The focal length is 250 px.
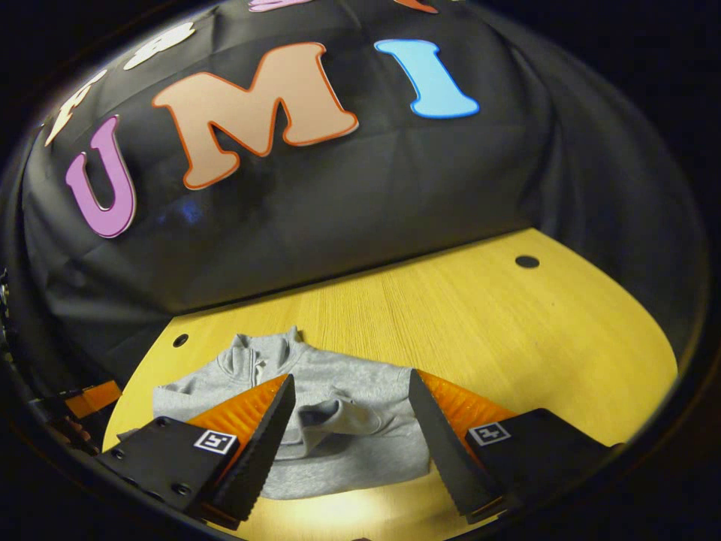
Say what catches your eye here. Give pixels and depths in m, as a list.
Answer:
- wooden table (503, 330): 0.319 m

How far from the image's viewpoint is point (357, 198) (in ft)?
1.362

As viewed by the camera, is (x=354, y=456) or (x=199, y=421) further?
(x=354, y=456)

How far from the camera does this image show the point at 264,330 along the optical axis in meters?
0.457

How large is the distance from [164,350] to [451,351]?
65.5cm

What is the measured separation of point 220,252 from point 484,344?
507 mm

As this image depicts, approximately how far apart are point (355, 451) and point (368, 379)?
4.49 inches

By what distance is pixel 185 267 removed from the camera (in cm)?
42.5

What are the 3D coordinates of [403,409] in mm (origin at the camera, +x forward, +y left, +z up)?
(226, -51, -176)

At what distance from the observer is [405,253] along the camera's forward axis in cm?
50.6

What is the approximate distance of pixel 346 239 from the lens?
453 millimetres

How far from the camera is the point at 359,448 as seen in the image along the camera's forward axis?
0.188 metres

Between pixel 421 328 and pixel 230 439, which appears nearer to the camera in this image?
pixel 230 439

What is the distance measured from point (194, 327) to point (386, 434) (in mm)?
561

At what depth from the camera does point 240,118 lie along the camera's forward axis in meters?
0.299

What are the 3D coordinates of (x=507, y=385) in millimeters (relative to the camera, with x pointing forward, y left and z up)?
(233, -192, -164)

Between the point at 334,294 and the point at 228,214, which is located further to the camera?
the point at 334,294

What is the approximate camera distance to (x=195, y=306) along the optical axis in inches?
19.66
